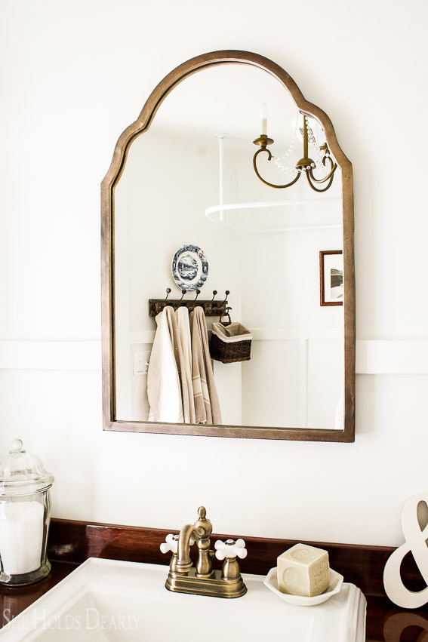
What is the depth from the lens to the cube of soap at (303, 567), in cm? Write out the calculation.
Opposite edges: (276, 570), (329, 570)
Physical span across the line of sight ≈ 10.6 cm
Apparent span = 329 − 276 = 53 px
Focal length ≈ 540 px
Distance = focal length × physical span ÷ apparent span = 540 × 10.6 ÷ 53 = 108.0 cm
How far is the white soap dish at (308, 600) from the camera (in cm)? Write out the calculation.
Opposite edges: (263, 583), (342, 585)
Physical span across the line of sight ≈ 15.7 cm
Apparent span = √((342 − 263)² + (585 − 583)²) = 79 px
Distance = focal length × physical span ÷ apparent span = 540 × 15.7 ÷ 79 = 107.3 cm
